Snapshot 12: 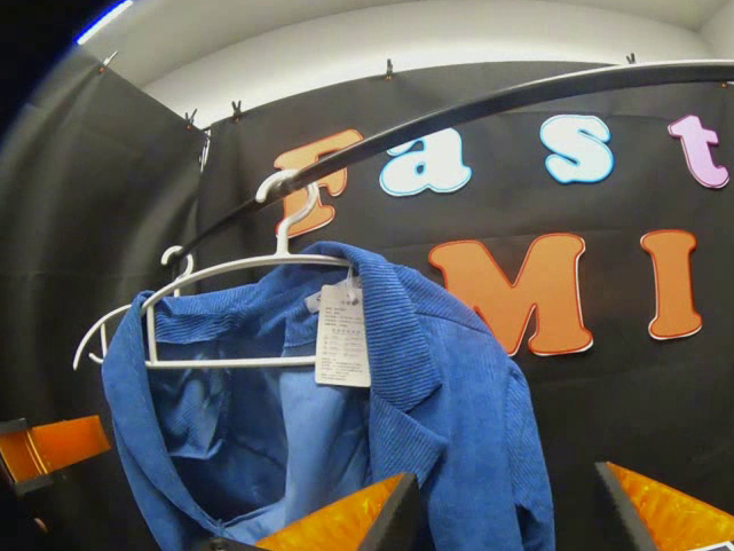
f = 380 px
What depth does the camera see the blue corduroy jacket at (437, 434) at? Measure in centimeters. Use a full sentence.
The blue corduroy jacket at (437, 434) sits 28.7 centimeters from the camera.
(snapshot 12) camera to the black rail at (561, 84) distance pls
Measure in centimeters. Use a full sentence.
The camera depth at the black rail at (561, 84) is 16.9 centimeters.
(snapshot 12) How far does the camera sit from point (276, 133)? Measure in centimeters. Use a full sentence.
Point (276, 133) appears at a camera distance of 112.0 centimeters.
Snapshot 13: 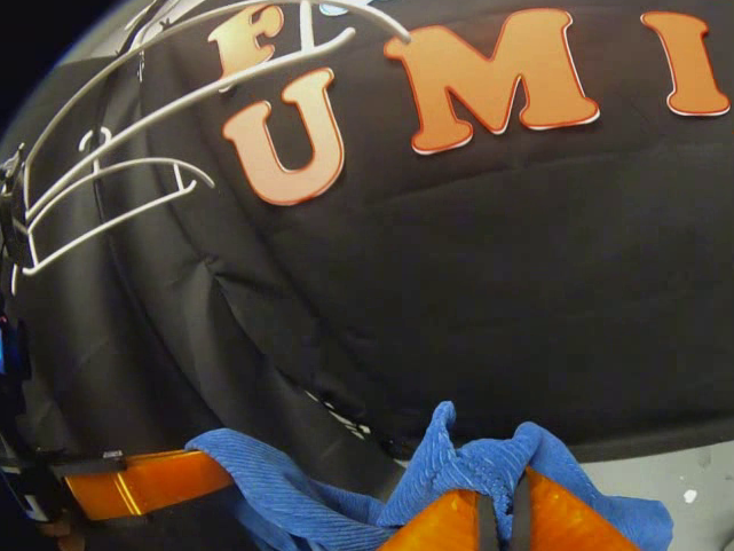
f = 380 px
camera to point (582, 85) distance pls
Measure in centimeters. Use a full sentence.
The camera sees point (582, 85) at a depth of 53.5 centimeters.
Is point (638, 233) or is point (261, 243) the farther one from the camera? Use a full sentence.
Of point (638, 233) and point (261, 243), the more distant from the viewpoint is point (261, 243).
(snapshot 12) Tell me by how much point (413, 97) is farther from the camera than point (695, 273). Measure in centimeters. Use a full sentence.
The front-to-back separation from point (695, 273) back to point (413, 97) is 37.3 centimeters.
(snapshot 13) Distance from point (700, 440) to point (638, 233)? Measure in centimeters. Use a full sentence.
The distance of point (638, 233) from point (700, 440) is about 85.0 centimeters.
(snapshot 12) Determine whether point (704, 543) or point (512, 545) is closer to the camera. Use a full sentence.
In the depth comparison of point (704, 543) and point (512, 545), the closer one is point (704, 543).
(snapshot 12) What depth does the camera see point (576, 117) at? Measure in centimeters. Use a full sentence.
Point (576, 117) sits 89.1 centimeters from the camera.
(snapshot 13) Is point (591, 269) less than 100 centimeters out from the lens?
Yep.
